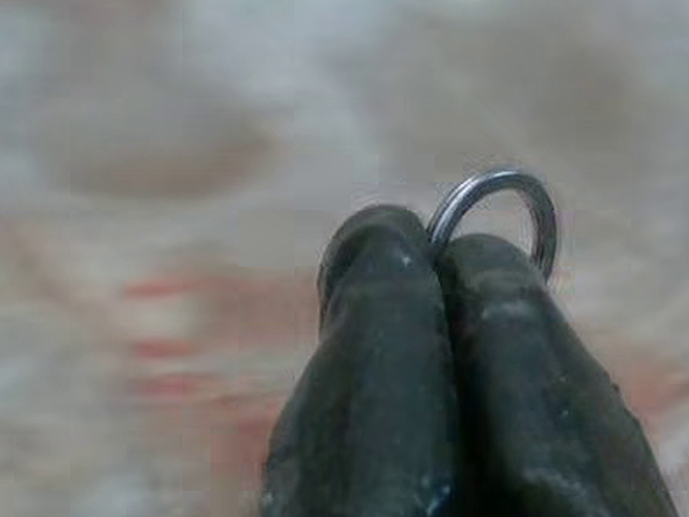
The estimated depth of the point at (207,368) from the camera is 0.261 meters.
From the point at (25,286) to the point at (207,368) it is 0.066 meters.
Comparing how far the point at (25,286) and the point at (461,361) are from the camera, the nearer is the point at (461,361).
The range from the camera to the point at (572,67) is 0.226 meters.
The point at (262,148) has a depth from the camera of 0.223 meters.
The point at (162,346) has a depth from the camera of 0.254 meters.
